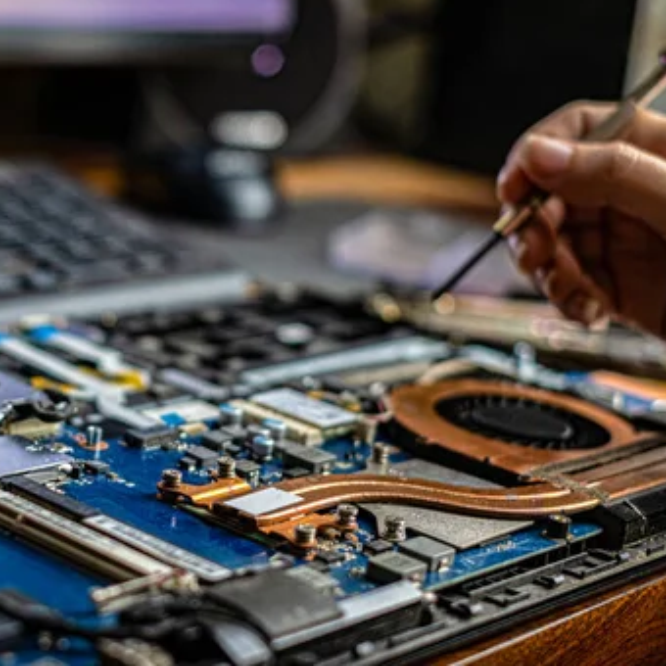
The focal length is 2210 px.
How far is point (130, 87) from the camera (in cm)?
95.2
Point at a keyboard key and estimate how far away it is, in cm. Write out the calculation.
Position in the image: (95, 273)
Edges: (63, 273), (128, 271)
Apparent span = √((128 − 63)² + (273 − 271)²) = 65 px
True span ≈ 2.0 cm
Distance = focal length × true span ÷ apparent span = 2210 × 2.0 ÷ 65 = 68.0 cm
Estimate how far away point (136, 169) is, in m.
0.857
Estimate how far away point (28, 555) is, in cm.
47.7
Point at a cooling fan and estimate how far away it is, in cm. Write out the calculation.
Position in the image: (508, 424)
Edges: (392, 410), (651, 437)
Apparent span = √((651 − 392)² + (437 − 410)²) = 260 px
True span ≈ 6.7 cm
Distance = focal length × true span ÷ apparent span = 2210 × 6.7 ÷ 260 = 57.0 cm
